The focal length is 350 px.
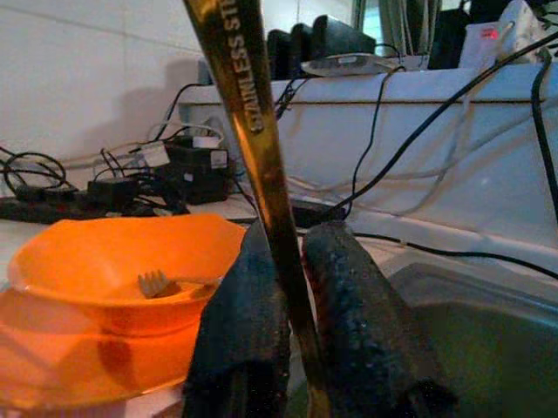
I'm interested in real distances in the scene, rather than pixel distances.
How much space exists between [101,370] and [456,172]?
1.404 ft

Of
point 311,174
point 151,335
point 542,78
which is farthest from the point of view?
point 311,174

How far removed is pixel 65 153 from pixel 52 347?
538 mm

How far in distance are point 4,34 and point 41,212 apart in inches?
12.46

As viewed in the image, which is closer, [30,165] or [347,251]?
[347,251]

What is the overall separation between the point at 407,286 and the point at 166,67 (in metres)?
0.688

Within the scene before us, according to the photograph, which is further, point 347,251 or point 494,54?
point 494,54

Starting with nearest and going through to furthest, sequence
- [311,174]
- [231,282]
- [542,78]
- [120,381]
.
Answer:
[231,282], [120,381], [542,78], [311,174]

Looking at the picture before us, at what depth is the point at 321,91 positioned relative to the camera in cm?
54.5

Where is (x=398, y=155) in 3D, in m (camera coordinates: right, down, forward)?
(0.144, -0.063, 0.419)

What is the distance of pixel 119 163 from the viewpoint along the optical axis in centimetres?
75.3

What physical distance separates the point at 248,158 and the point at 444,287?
0.377m

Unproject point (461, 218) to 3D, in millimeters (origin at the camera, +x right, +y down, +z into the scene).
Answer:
(236, 14, 448)

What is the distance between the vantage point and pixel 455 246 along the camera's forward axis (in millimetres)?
451

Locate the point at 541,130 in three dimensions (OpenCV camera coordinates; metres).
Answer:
(0.251, -0.074, 0.331)

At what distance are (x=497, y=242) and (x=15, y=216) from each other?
694mm

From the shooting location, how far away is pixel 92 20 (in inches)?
26.08

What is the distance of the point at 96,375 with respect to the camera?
0.226 m

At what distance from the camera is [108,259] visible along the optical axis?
1.080 feet

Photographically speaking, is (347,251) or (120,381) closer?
(347,251)

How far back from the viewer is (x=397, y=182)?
1.620 feet

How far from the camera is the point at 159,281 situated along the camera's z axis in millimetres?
339

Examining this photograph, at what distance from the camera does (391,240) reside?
485 mm
